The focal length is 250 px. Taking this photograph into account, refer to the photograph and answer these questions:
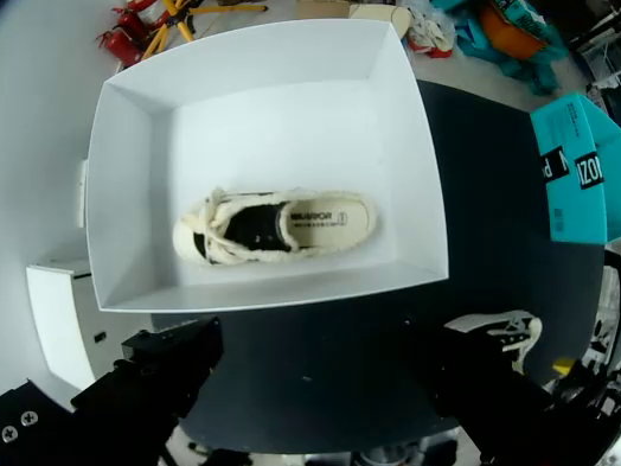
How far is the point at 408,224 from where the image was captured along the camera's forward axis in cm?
28.8

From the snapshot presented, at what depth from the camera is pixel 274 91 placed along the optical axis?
34.2 cm

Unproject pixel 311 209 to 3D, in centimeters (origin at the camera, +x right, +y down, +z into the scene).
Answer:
(0.1, -3.0, 31.9)

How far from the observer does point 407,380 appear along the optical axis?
1.134 ft

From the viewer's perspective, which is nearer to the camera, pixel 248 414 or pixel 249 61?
pixel 249 61

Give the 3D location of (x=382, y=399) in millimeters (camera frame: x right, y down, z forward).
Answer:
(122, 281, 345)

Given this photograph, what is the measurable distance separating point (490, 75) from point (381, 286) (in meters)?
1.789

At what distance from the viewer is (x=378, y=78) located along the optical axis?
298 mm

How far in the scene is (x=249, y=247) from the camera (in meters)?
0.277

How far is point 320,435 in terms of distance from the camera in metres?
0.345

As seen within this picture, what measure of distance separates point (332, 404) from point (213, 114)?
507 millimetres

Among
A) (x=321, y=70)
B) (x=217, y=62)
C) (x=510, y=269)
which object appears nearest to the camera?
(x=217, y=62)

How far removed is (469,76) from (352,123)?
1.435 m

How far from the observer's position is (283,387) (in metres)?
0.344

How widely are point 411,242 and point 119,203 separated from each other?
0.382 meters

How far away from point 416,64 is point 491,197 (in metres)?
1.179

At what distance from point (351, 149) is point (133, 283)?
363 mm

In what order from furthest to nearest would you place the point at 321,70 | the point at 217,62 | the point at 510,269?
the point at 510,269, the point at 321,70, the point at 217,62

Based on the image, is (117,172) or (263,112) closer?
(117,172)

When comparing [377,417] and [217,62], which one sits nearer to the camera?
[217,62]

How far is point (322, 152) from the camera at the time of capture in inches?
13.47

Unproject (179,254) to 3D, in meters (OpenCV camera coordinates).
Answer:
(-0.175, 0.028, 0.302)

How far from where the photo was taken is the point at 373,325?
13.58 inches
